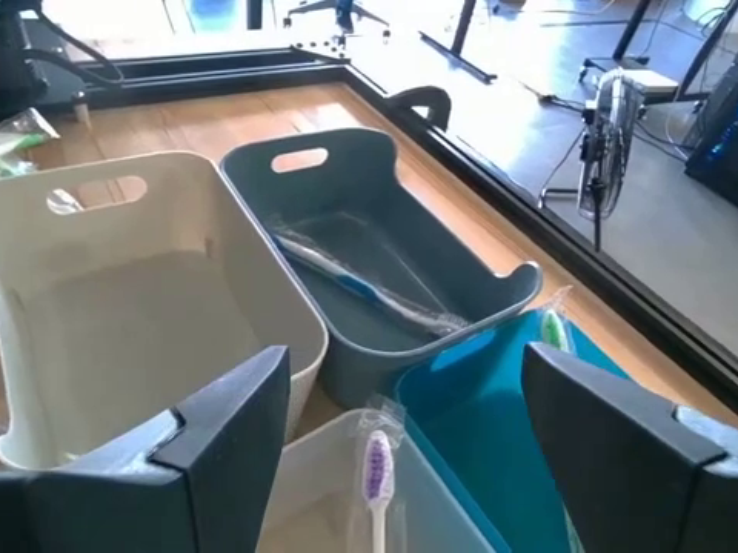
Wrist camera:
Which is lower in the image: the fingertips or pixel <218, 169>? The fingertips.
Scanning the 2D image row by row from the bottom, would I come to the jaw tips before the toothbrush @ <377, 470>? No.
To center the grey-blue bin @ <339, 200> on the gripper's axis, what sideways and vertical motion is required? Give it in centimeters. 3.5 cm left; 3.1 cm down.
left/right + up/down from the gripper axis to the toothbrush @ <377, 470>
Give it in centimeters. 0.7 cm left; 9.3 cm down.
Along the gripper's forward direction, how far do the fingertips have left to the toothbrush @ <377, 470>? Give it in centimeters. 6.9 cm.
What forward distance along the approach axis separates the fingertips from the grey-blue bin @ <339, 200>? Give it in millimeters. 315 mm.
